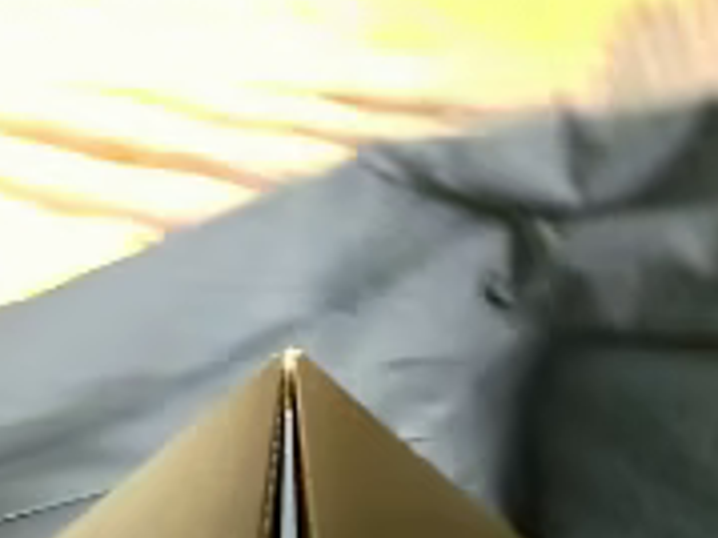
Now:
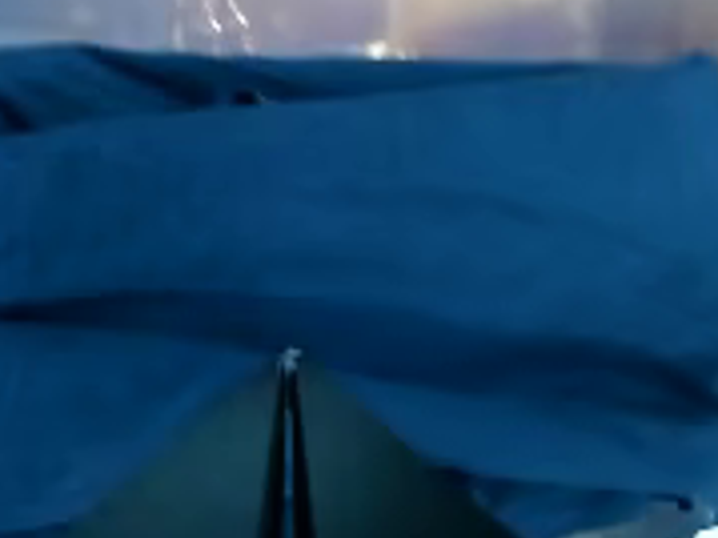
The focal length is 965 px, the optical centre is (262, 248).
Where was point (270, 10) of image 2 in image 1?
out of view
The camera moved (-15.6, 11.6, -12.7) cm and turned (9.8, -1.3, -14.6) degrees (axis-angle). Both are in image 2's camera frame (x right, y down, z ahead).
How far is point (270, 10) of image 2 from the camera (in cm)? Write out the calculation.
In image 1: out of view, so can't triangulate
Depth by eye ≈ 34.4 cm
